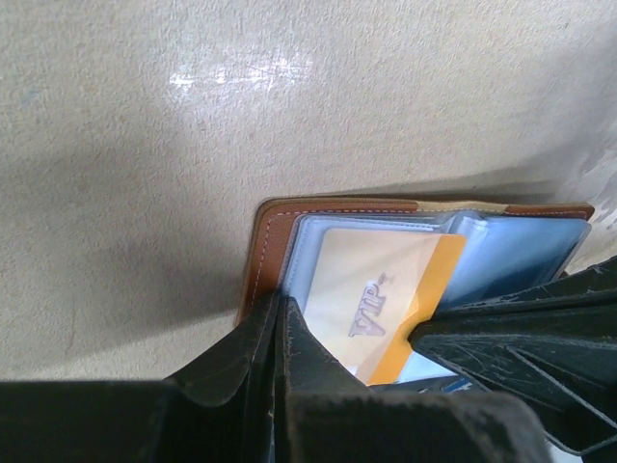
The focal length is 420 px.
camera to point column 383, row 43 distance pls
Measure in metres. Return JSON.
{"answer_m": 0.111}
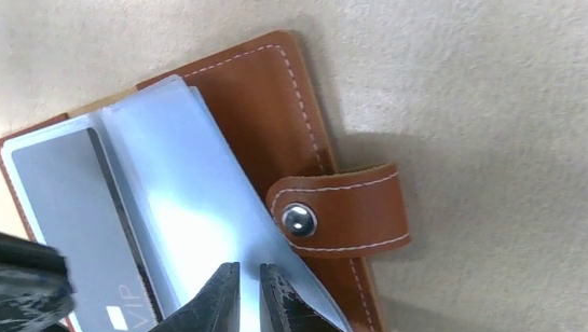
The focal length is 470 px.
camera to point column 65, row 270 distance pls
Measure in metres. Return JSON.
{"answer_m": 0.127}
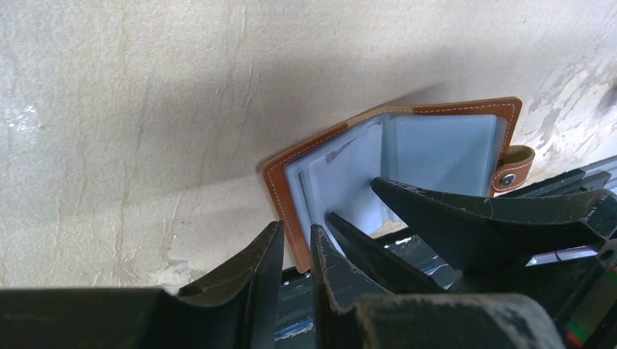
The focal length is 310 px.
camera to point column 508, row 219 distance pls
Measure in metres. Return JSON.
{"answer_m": 0.134}
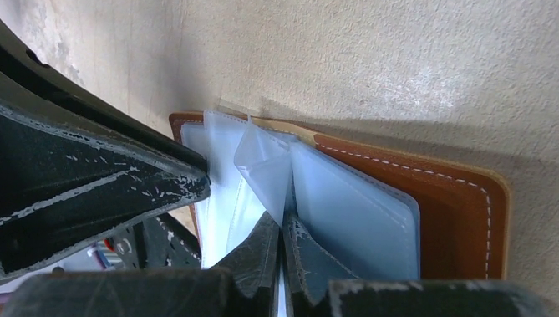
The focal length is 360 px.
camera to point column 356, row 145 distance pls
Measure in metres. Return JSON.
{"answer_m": 0.111}
